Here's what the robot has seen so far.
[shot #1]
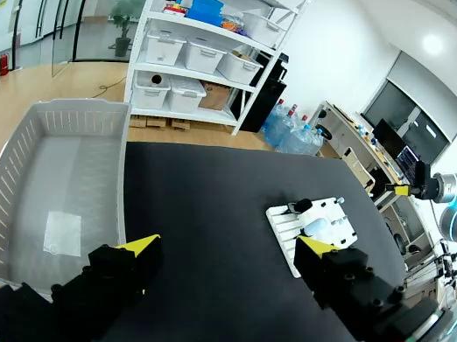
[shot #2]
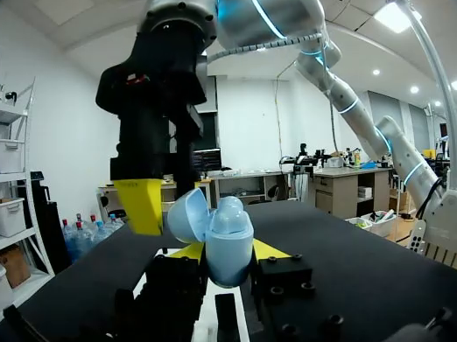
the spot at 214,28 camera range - 0.16m
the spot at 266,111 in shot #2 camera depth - 2.90m
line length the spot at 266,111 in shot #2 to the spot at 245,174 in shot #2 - 1.21m
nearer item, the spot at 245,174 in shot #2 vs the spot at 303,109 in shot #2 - the spot at 245,174 in shot #2
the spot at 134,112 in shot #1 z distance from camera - 1.39m
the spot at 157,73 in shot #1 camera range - 1.21m
